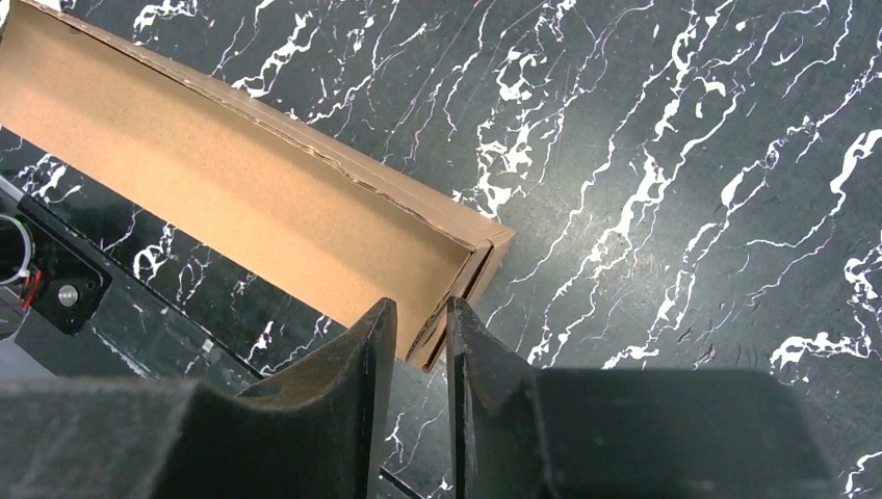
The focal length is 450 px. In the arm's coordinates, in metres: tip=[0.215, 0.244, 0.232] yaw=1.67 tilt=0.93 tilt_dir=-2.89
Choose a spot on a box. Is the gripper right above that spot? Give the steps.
Box: pixel (313, 215)
Spot straight below the gripper: (435, 301)
Offset right in the picture: about -0.048 m
Offset up in the picture: about 0.034 m
Picture right, in the arm's axes = (cos(yaw), sin(yaw)) = (cos(1.67), sin(1.67)) = (-0.099, 0.995)
Picture up, in the arm's axes = (-sin(yaw), cos(yaw)) = (-0.995, -0.099)
Move = offset right * picture right + offset up * picture up = -0.048 * (-0.099, 0.995) + 0.034 * (-0.995, -0.099) = (-0.029, -0.051) m
Target = tip + move = (0.215, 0.244) + (-0.029, -0.051) = (0.186, 0.193) m
Distance to move = sqrt((-0.029)^2 + (-0.051)^2) = 0.059 m
Lined up (within 0.02 m)? 0.059 >= 0.02, so no
